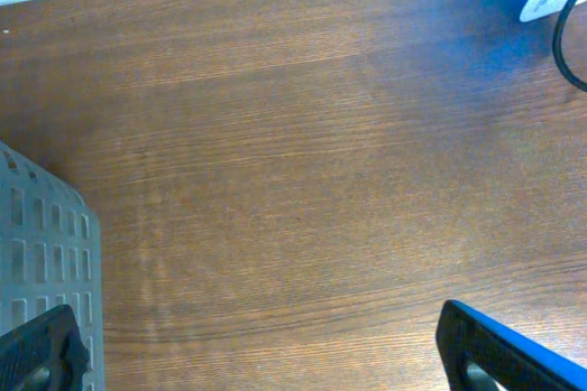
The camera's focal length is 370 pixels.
**Question:** In this image, how far are the gripper's fingertips from the grey perforated basket at pixel (x=1, y=226)? Tell me briefly.
**Answer:** About 0.197 m straight-line.

